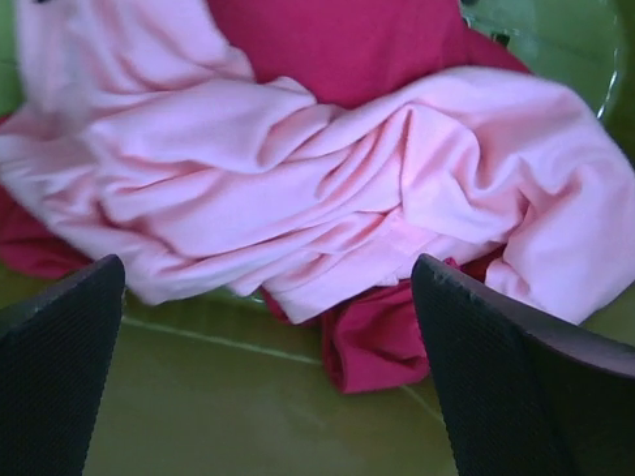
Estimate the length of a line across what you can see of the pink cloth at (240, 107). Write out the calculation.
Physical span ≈ 26.8 cm
Edges: (24, 107), (586, 107)
Apparent span = 586 − 24 = 562 px
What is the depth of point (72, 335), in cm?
11.0
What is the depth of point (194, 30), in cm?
19.1
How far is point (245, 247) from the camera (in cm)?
23.1
